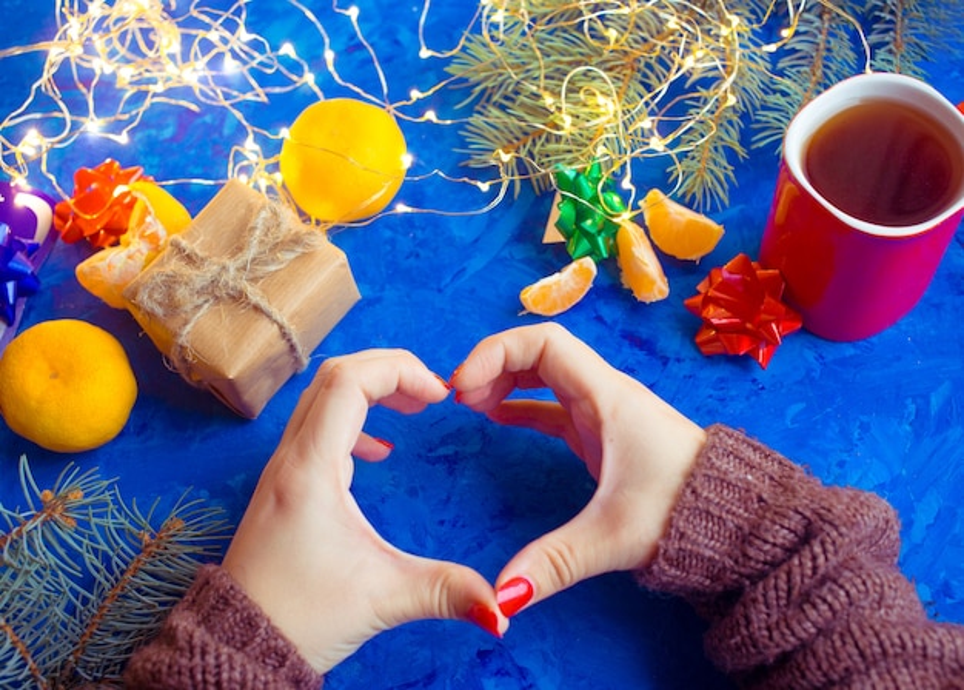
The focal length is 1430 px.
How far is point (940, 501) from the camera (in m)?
0.697
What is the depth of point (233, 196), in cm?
72.2
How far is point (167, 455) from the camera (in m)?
0.729
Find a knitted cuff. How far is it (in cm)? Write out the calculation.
Position in the image: (730, 519)
Endpoints: (672, 592), (781, 456)
Apparent span = √((781 - 672)² + (592 - 456)²) = 174 px
Physical span ≈ 7.6 cm
Depth = focal length · physical span / apparent span = 1430 · 7.6 / 174 = 62.5 cm
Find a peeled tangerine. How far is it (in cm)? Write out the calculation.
Position in the image: (134, 244)
Endpoints: (94, 294), (171, 196)
Apparent span = √((171 - 94)² + (294 - 196)²) = 125 px
Physical span ≈ 6.4 cm
Depth = focal length · physical span / apparent span = 1430 · 6.4 / 125 = 73.2 cm
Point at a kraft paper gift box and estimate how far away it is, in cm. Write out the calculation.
Position in the image: (244, 298)
Endpoints: (170, 362), (317, 230)
Apparent span = √((317 - 170)² + (362 - 230)²) = 198 px
Physical span ≈ 9.8 cm
Depth = focal length · physical span / apparent span = 1430 · 9.8 / 198 = 70.8 cm
